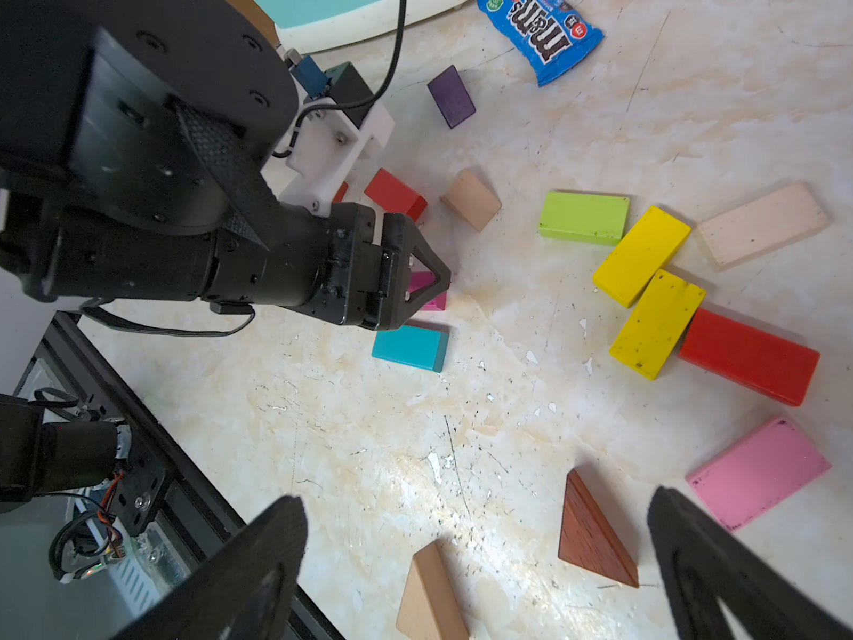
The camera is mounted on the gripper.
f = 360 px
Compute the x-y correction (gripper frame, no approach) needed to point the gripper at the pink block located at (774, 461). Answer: 15.6cm right, 6.3cm down.
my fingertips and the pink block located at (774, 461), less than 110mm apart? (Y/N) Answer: N.
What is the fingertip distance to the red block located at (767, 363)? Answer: 19.4cm.
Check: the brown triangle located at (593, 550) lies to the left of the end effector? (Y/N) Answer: N.
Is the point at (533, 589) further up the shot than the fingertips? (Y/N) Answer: N.
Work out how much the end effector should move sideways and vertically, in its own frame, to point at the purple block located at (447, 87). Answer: 2.9cm left, 10.9cm up.
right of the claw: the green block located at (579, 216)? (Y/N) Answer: Y.
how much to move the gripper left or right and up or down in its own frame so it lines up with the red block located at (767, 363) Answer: 16.1cm right, 2.7cm down.
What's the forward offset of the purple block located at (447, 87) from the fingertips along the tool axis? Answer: 31.8cm.
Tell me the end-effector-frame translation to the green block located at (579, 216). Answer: 7.3cm right, 2.6cm up, 20.0cm forward.
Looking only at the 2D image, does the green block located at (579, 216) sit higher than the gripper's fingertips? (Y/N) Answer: Y.
